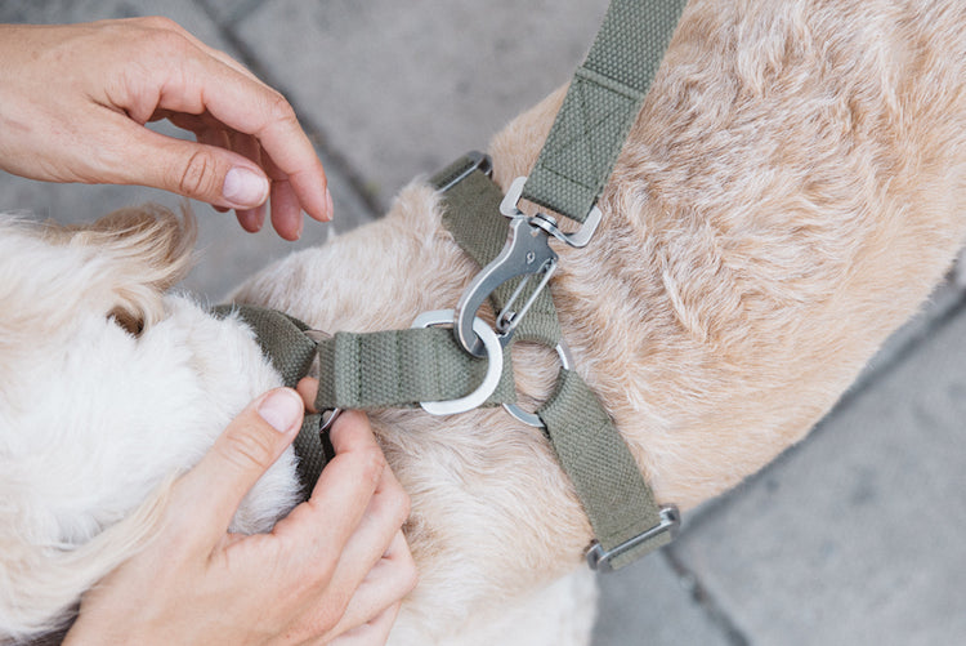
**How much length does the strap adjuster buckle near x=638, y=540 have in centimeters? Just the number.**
4.0

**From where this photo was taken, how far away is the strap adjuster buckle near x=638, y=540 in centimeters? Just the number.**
36.8

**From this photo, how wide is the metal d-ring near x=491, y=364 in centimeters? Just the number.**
3.4

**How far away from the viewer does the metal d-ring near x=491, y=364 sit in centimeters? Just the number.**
32.1

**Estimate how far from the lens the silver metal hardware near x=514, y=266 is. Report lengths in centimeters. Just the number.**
32.7

